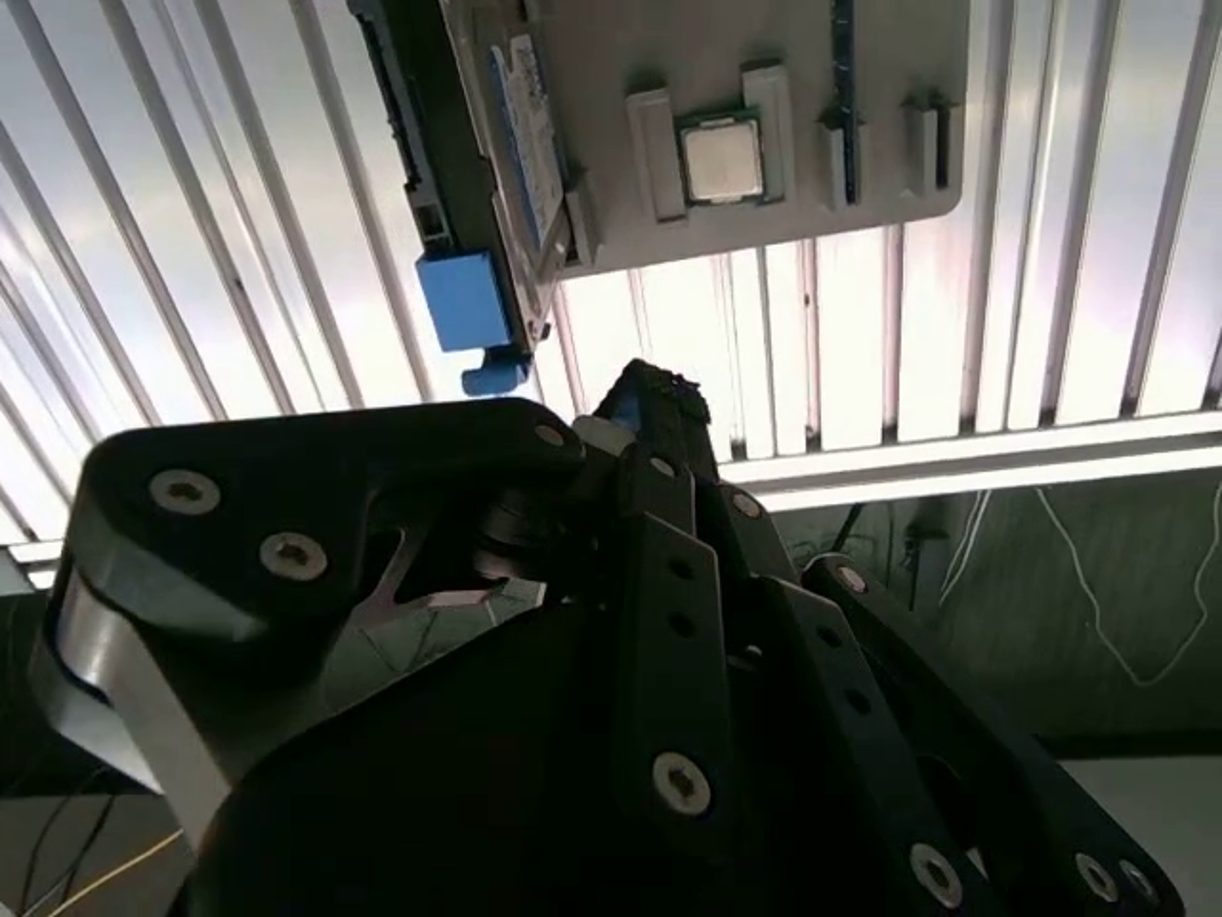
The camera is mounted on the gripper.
true width of the processor chip ... 1.2 in
measured depth of the processor chip ... 12.5 in
